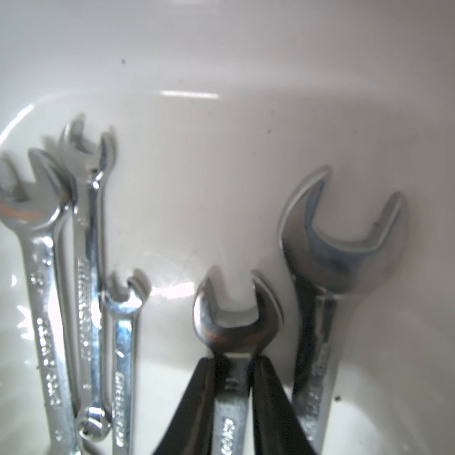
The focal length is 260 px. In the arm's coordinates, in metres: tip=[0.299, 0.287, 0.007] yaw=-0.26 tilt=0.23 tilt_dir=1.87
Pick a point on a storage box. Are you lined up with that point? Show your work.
Storage box: pixel (256, 59)
Spot straight below the gripper: (229, 372)
Error right in the image ≈ 0.007 m
Error up in the image ≈ 0.096 m
Image right, in the arm's axes = (cos(yaw), sin(yaw)) = (cos(-0.26), sin(-0.26)) = (0.966, -0.257)
Image up, in the arm's axes = (-sin(yaw), cos(yaw)) = (0.257, 0.966)
Move = error right × image right + error up × image up = 0.007 × (0.966, -0.257) + 0.096 × (0.257, 0.966) = (0.031, 0.091) m
Target = tip + move = (0.299, 0.287) + (0.031, 0.091) = (0.330, 0.378) m
Length of the move = √(0.031² + 0.091²) = 0.096 m
Lined up (within 0.02 m)? 0.096 ≥ 0.02, so no
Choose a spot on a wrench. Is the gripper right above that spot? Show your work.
Wrench: pixel (235, 315)
Spot straight below the gripper: (229, 372)
Error right in the image ≈ 0.003 m
Error up in the image ≈ 0.026 m
Image right, in the arm's axes = (cos(yaw), sin(yaw)) = (cos(-0.26), sin(-0.26)) = (0.966, -0.257)
Image up, in the arm's axes = (-sin(yaw), cos(yaw)) = (0.257, 0.966)
Move = error right × image right + error up × image up = 0.003 × (0.966, -0.257) + 0.026 × (0.257, 0.966) = (0.010, 0.024) m
Target = tip + move = (0.299, 0.287) + (0.010, 0.024) = (0.309, 0.311) m
Length of the move = √(0.010² + 0.024²) = 0.026 m
Lined up (within 0.02 m)? 0.026 ≥ 0.02, so no
